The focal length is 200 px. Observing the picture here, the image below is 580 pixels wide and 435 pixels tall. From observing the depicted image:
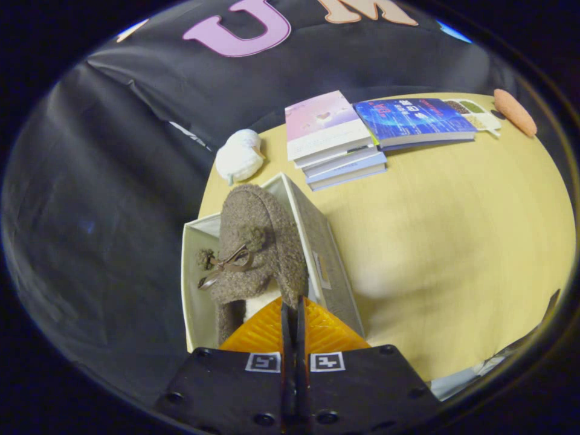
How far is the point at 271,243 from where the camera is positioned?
15.5 centimetres

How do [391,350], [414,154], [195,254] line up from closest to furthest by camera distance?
[391,350]
[195,254]
[414,154]

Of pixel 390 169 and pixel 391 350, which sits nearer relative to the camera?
pixel 391 350

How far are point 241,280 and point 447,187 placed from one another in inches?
14.54

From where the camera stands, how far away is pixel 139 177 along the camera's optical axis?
0.512 meters

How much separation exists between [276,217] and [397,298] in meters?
0.245

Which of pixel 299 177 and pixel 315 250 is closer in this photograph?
pixel 315 250

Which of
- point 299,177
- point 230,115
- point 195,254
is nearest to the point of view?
point 195,254

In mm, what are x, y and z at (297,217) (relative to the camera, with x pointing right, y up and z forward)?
(7, 0, 187)

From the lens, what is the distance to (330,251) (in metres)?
0.257

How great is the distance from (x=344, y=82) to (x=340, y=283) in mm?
729

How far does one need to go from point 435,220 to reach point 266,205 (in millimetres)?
281

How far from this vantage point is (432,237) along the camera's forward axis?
262 mm

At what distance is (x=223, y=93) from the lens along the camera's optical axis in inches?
21.68

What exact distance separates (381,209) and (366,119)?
0.718 ft

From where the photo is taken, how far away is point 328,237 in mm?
292

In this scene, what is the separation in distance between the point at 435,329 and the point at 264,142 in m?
0.686

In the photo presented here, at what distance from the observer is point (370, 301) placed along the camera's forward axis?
26.9 centimetres

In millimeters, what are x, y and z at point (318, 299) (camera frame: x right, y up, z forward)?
(22, -73, 140)

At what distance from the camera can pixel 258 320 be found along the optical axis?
0.344ft

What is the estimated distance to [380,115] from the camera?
0.339 metres

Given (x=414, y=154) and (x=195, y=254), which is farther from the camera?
(x=414, y=154)

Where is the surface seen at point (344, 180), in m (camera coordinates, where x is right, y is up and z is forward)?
(0.109, 0.085, 0.382)
